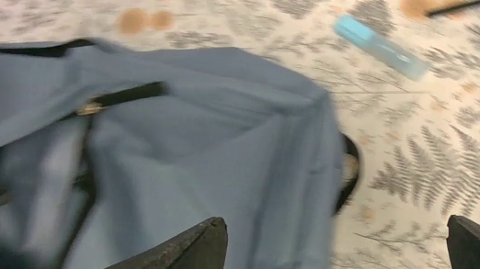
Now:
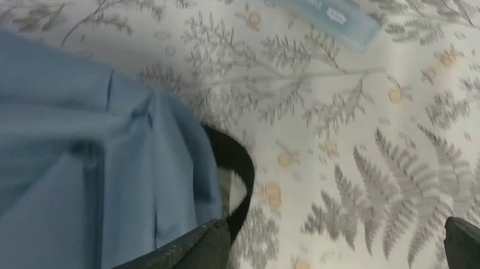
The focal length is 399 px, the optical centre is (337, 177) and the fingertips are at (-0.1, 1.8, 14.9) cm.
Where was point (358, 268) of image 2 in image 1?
[407, 217]
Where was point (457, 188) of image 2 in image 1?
[477, 165]
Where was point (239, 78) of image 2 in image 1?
[341, 91]
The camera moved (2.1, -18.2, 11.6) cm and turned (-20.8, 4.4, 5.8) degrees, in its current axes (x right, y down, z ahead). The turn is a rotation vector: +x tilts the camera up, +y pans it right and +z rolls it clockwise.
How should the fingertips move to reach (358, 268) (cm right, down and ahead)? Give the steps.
Same point in image 1: (407, 217)
Lens distortion: small
Corrected for the turn = (407, 217) rotated by (20.8, -4.4, -5.8) degrees = (374, 64)
Parallax in y = 64 - 268 = -204 px
Pixels from centre = 64 - 177 = -113 px
Depth = (focal length × move down - pixels from centre × move ahead) / parallax = (399 × (-18.2) - (-113) × 11.6) / (-204) = (-7261.8 - (-1310.8)) / (-204) = -5951 / (-204) = 29.2 cm
Right of the camera = (x - centre x) × depth / focal length = (358 - 337) × 29.2 / 399 = 1.5 cm
Down from the camera = (y - centre y) × depth / focal length = (268 - 177) × 29.2 / 399 = 6.7 cm
From the fingertips = (right, down, depth) - fingertips = (1.5, 6.7, 29.2) - (-0.1, 1.8, 14.9) = (1.6, 4.9, 14.3) cm
Between the fingers? no
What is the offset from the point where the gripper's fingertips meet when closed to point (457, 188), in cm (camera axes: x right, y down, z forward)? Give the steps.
Same point in image 1: (477, 165)
Lens distortion: small
Corrected for the turn = (477, 165) rotated by (20.8, -4.4, -5.8) degrees = (444, 0)
Parallax in y = 0 - 188 = -188 px
Pixels from centre = 0 - 177 = -177 px
Depth = (focal length × move down - pixels from centre × move ahead) / parallax = (399 × (-18.2) - (-177) × 11.6) / (-188) = (-7261.8 - (-2053.2)) / (-188) = -5208.6 / (-188) = 27.7 cm
Right of the camera = (x - centre x) × depth / focal length = (457 - 337) × 27.7 / 399 = 8.3 cm
Down from the camera = (y - centre y) × depth / focal length = (188 - 177) × 27.7 / 399 = 0.8 cm
From the fingertips = (right, down, depth) - fingertips = (8.3, 0.8, 27.7) - (-0.1, 1.8, 14.9) = (8.4, -1.0, 12.8) cm
Between the fingers? no
